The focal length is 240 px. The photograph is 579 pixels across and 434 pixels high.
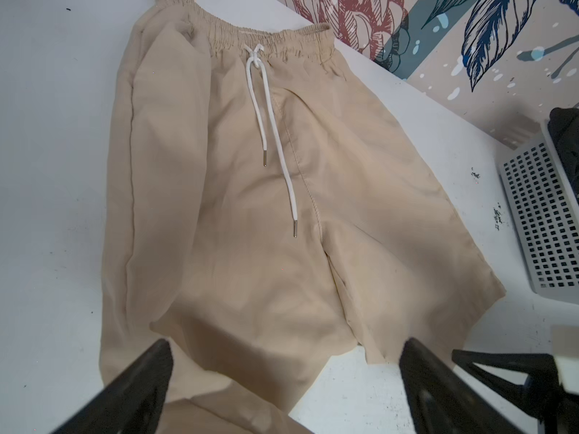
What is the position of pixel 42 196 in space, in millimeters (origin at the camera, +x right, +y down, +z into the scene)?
(-220, -17, 212)

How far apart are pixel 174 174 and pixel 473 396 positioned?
0.203 m

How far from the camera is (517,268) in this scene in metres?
0.488

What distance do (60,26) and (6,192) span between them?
0.184 m

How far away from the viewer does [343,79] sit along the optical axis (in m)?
0.429

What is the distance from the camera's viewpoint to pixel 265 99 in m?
0.347

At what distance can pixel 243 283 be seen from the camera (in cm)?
26.3

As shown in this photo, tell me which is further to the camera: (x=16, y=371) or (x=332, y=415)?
(x=332, y=415)

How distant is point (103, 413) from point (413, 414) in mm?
98

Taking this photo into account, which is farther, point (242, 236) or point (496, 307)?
point (496, 307)

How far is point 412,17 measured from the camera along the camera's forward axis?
0.434m

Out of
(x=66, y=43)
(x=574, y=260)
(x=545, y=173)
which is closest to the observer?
(x=66, y=43)

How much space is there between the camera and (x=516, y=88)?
519 mm

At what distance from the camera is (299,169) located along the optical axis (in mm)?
331

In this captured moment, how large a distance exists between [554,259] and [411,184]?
29.3 cm

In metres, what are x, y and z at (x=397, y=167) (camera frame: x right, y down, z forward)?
(0.184, -0.080, 0.420)

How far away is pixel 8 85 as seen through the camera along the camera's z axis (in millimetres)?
224

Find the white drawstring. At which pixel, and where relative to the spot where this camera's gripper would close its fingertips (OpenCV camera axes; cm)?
(274,124), offset (-1.9, -17.0, 24.2)
